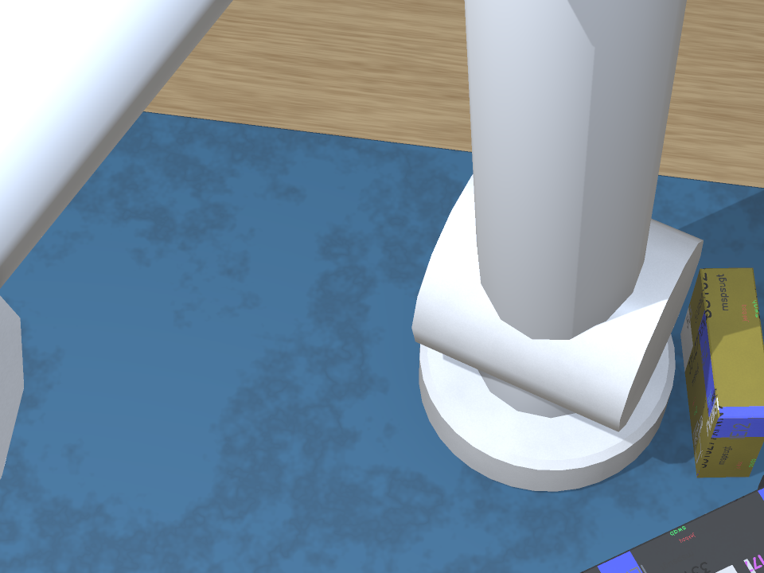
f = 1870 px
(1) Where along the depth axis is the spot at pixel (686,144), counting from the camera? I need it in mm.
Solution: 2171 millimeters
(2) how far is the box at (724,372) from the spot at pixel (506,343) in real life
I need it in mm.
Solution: 122 millimeters
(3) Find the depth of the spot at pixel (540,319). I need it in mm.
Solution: 877 millimeters
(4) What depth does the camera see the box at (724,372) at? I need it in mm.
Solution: 951 millimeters
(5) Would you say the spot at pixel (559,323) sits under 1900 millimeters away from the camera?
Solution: yep
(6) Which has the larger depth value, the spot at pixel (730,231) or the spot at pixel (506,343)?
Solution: the spot at pixel (730,231)
